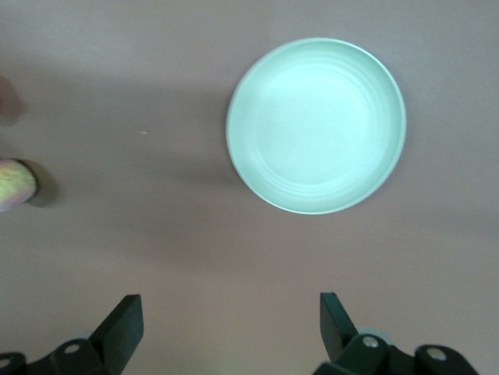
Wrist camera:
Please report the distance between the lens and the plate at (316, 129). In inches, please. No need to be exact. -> 16 in.
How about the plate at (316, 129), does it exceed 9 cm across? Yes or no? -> Yes.
